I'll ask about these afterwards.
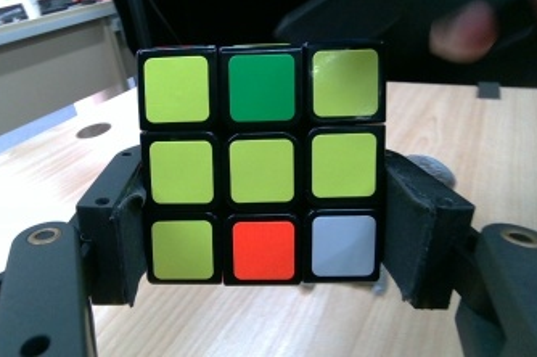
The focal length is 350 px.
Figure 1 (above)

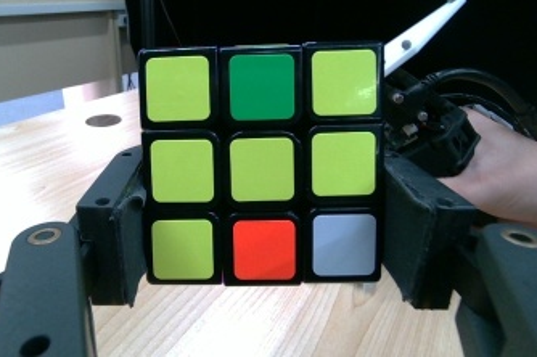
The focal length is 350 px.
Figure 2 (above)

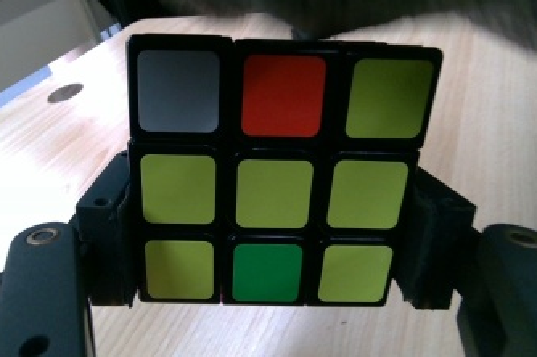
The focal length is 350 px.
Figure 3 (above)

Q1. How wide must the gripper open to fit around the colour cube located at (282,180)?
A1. 2.4 inches.

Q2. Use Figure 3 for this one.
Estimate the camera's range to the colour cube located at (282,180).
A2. 3.0 inches.

